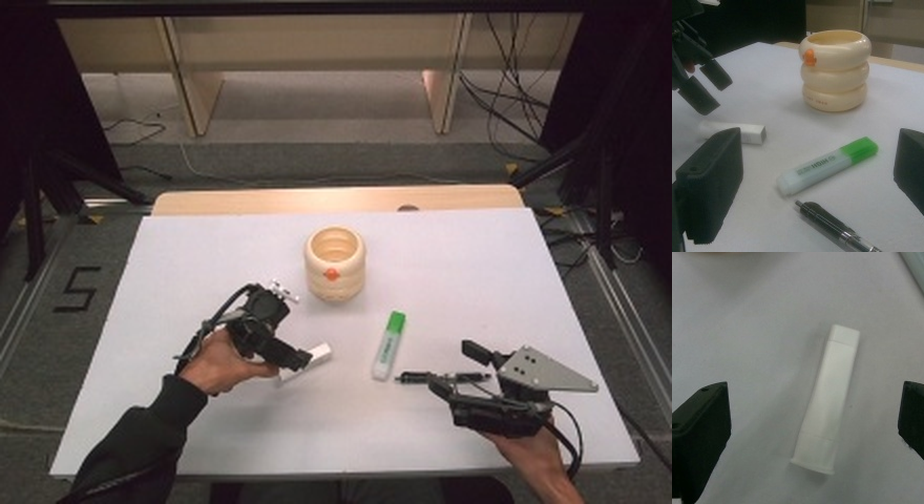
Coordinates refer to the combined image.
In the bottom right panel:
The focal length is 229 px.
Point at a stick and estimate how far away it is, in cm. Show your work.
Position in the image: (829, 402)
Opposite edges: (811, 469), (851, 329)
Size in the image = sqrt((851 - 811)^2 + (469 - 329)^2) = 146 px
True size ≈ 9.1 cm
Depth = focal length * true size / size in the image = 229 * 9.1 / 146 = 14.3 cm
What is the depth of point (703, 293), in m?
0.16
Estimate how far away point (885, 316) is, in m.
0.17
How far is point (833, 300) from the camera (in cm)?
17.0
